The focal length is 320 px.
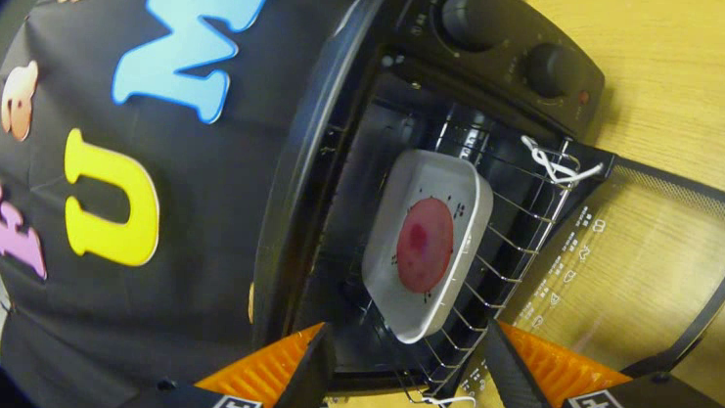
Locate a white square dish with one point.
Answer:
[455, 187]

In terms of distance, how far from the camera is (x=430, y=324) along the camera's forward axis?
19.1 cm

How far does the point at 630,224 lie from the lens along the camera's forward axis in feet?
0.466

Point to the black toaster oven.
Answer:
(406,84)

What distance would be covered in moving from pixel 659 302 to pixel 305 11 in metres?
0.701

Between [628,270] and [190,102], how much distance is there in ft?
2.249

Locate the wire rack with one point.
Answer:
(509, 250)

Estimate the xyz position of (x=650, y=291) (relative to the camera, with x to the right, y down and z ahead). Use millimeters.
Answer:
(162, 61, 117)

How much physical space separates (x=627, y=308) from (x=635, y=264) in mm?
32

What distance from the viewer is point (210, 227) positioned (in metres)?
0.606

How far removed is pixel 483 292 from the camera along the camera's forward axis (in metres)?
0.190

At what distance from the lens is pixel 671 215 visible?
0.116 metres

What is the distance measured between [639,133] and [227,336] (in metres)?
0.886

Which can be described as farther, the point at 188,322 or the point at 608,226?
the point at 188,322

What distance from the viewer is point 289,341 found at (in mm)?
127

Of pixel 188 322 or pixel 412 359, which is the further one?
pixel 188 322

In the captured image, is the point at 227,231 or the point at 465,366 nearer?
the point at 465,366

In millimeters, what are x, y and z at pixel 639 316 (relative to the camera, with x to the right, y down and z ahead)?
(156, 80, 118)

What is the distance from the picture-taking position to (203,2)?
0.438 m

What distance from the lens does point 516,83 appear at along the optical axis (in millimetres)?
138
